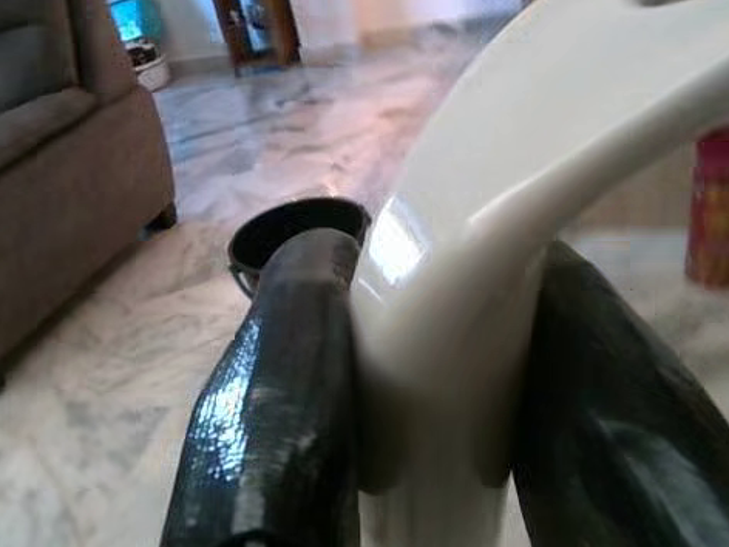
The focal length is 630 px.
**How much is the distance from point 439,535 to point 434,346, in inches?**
Straight line: 1.3 in.

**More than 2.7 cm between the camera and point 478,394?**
Yes

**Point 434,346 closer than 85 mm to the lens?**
Yes

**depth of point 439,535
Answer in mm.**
Point 439,535 sits about 83 mm away.

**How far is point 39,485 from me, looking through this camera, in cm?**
I'd estimate 115.1 cm.

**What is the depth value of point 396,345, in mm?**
About 63 mm.

